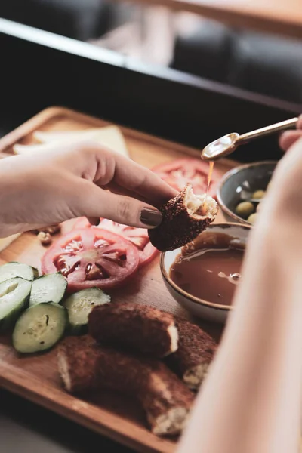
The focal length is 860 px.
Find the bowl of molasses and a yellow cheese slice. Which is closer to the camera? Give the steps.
Bowl of molasses: pixel (207, 270), depth ≈ 64.9 cm
Yellow cheese slice: pixel (92, 134), depth ≈ 84.0 cm
Depths: 64.9 < 84.0
Answer: bowl of molasses
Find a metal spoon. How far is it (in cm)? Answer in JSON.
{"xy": [241, 140], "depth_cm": 65.4}
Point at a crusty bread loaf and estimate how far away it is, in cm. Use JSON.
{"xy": [127, 380], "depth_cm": 57.2}
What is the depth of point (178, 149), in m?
0.834
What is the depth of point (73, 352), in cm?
58.1
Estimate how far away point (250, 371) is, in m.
0.397
